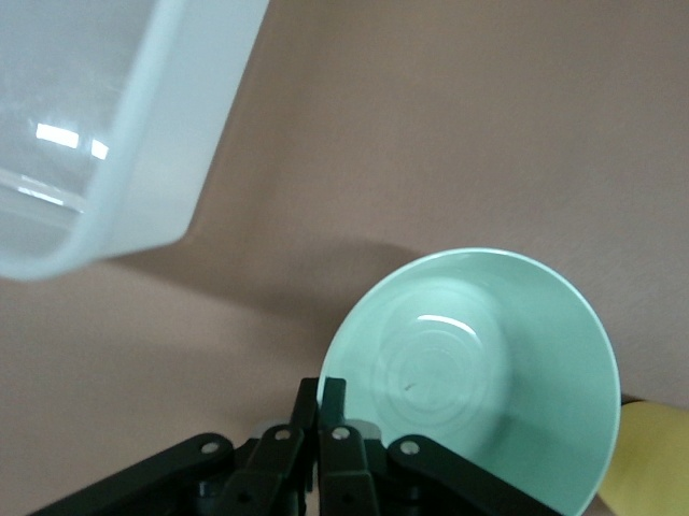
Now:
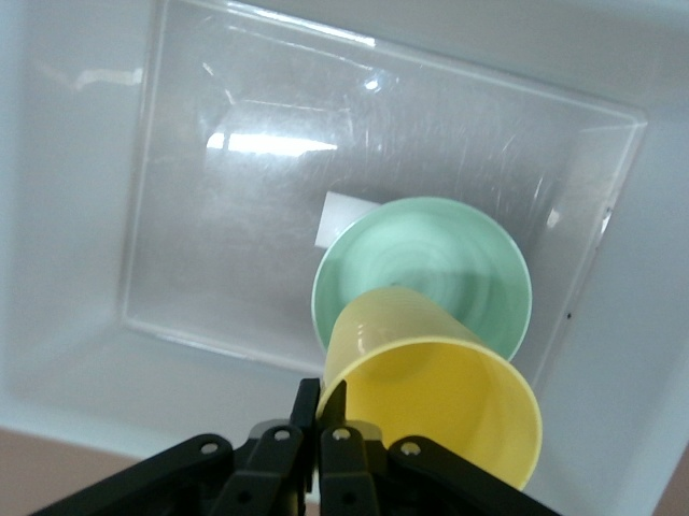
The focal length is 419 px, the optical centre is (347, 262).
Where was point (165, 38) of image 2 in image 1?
out of view
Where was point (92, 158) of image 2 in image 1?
out of view
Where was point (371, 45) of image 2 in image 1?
out of view
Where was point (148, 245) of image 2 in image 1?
out of view
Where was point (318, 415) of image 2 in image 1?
on the gripper
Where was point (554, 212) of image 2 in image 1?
out of view
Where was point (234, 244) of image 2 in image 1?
out of view
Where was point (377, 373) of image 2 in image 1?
out of view
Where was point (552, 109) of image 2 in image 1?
out of view
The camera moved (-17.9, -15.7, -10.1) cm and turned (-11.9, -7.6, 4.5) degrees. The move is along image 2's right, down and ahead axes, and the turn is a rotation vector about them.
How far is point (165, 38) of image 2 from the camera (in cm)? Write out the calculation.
In image 1: out of view, so can't triangulate
Estimated depth ≈ 25.1 cm
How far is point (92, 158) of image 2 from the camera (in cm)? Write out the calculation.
In image 1: out of view, so can't triangulate
Estimated depth ≈ 23.1 cm
